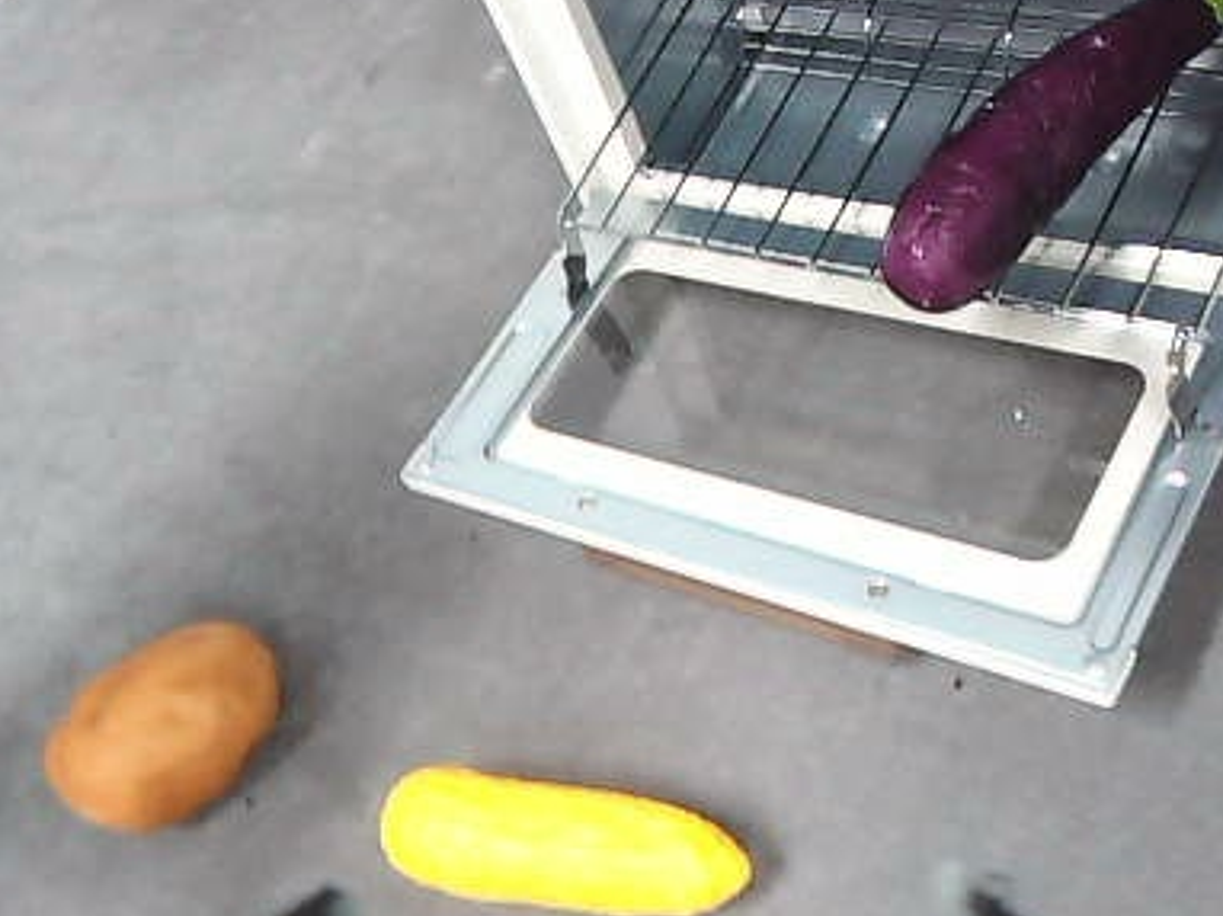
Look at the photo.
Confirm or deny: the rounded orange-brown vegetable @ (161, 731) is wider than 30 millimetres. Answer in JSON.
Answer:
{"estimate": true}
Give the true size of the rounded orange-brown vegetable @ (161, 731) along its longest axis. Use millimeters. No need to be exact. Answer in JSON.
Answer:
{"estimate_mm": 91}
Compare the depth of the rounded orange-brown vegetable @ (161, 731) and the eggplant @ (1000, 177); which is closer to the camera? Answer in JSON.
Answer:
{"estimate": "eggplant"}
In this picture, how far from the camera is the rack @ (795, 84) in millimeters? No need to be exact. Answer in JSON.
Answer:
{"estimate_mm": 623}
